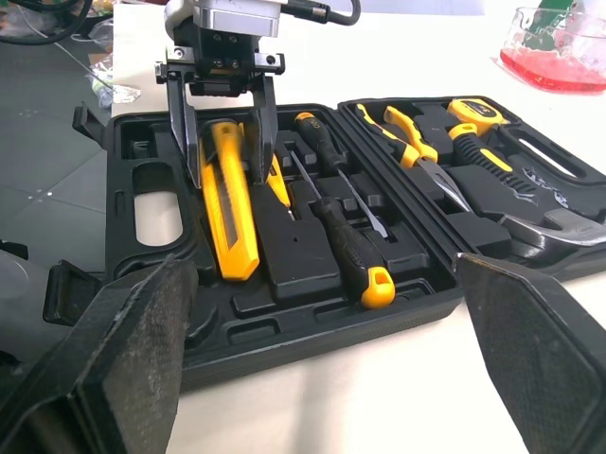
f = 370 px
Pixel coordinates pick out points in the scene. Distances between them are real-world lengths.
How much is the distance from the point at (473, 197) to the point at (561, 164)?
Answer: roughly 127mm
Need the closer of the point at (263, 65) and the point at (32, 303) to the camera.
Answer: the point at (263, 65)
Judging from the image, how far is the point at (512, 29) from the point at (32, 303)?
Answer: roughly 758mm
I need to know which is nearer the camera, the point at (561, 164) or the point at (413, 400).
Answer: the point at (413, 400)
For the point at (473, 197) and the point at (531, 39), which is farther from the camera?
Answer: the point at (531, 39)
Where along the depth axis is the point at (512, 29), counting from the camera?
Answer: roughly 587mm
